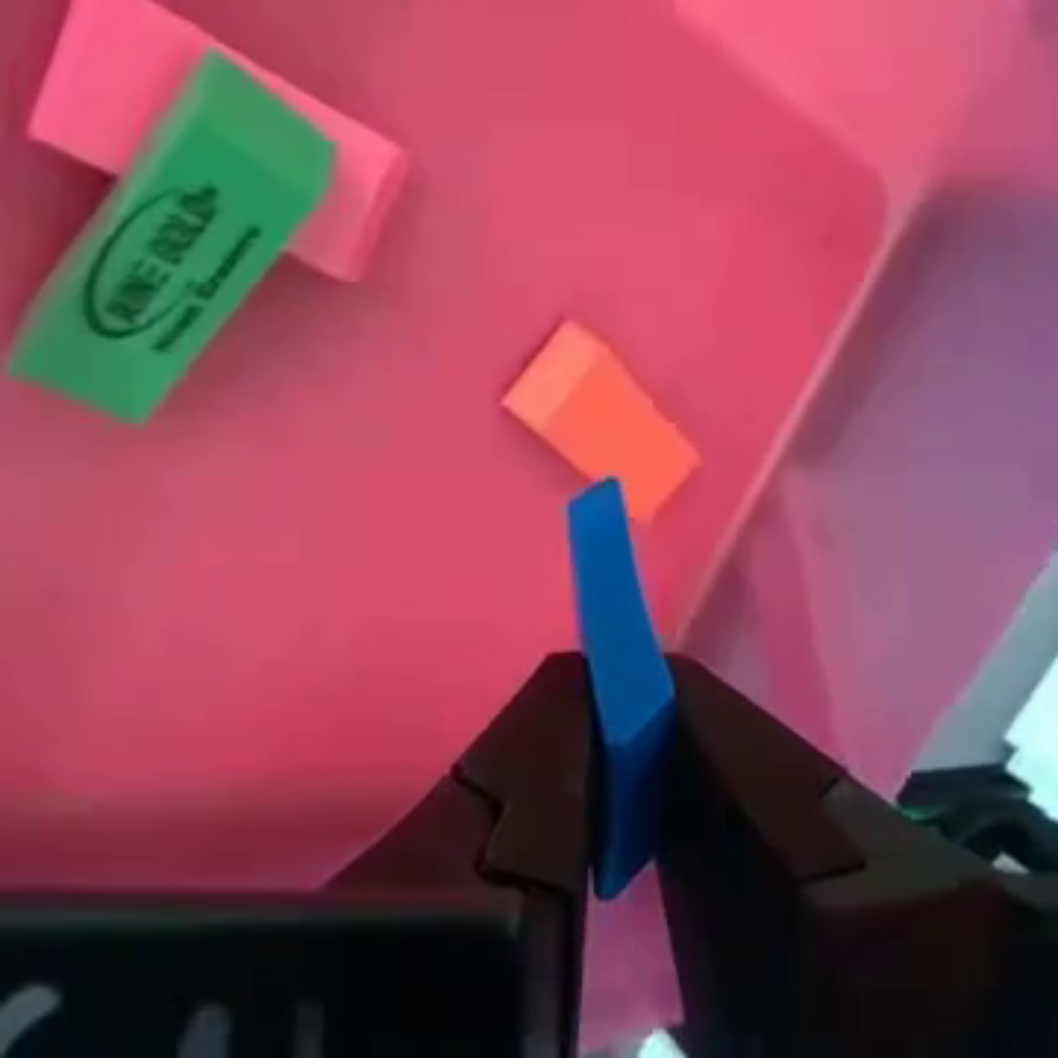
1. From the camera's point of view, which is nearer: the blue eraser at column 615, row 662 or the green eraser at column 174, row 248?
The blue eraser is in front.
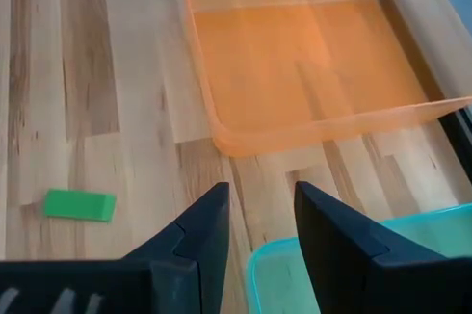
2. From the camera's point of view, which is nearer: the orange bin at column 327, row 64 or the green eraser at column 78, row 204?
The green eraser is in front.
